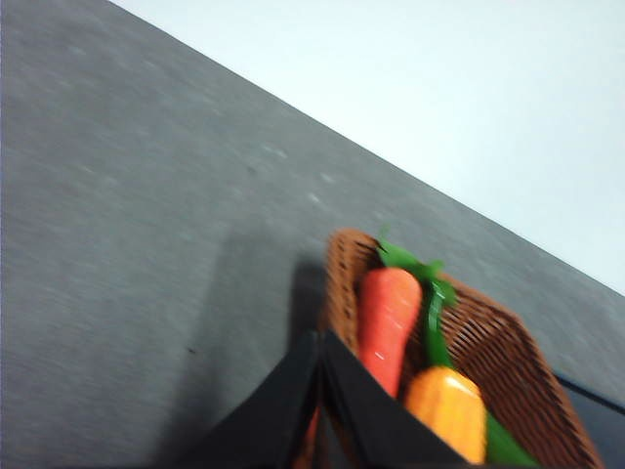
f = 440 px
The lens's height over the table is 20.6 centimetres.
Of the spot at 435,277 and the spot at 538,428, the spot at 538,428 is lower.
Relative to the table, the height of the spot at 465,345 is 2.5 centimetres.
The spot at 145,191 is 0.0 centimetres above the table.
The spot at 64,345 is 0.0 centimetres above the table.
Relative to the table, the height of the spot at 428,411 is 5.1 centimetres.
